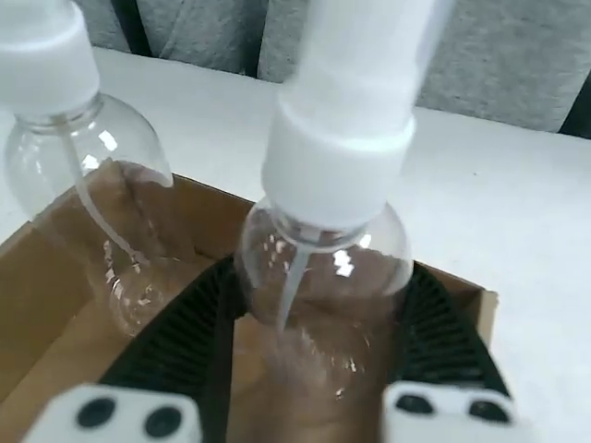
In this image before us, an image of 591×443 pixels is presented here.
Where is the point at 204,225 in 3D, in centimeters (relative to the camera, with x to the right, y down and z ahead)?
(-4.3, 0.2, 17.9)

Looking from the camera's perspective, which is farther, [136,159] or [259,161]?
[259,161]

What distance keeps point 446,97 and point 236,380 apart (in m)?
0.21

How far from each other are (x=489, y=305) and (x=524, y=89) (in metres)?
0.17

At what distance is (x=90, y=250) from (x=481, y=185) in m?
0.20

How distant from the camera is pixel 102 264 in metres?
0.14

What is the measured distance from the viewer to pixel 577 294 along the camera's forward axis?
0.628ft

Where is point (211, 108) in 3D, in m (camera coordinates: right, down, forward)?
(-0.060, -0.073, 0.267)

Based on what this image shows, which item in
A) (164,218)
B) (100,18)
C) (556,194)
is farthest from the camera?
(100,18)

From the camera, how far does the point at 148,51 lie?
333 mm

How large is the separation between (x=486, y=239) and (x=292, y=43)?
6.60 inches

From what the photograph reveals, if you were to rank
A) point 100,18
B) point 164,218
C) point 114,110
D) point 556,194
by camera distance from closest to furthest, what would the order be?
1. point 114,110
2. point 164,218
3. point 556,194
4. point 100,18

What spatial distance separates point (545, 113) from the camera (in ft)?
0.83

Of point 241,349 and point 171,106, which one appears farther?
point 171,106

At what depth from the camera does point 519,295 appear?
190 mm

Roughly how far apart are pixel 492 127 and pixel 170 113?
203 mm

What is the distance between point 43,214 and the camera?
0.381 ft

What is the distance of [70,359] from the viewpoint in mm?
164

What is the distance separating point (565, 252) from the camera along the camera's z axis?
0.675 ft

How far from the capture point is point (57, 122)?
98 millimetres

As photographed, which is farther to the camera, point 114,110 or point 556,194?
point 556,194

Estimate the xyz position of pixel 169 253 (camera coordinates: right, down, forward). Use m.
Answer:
(-0.049, 0.012, 0.152)
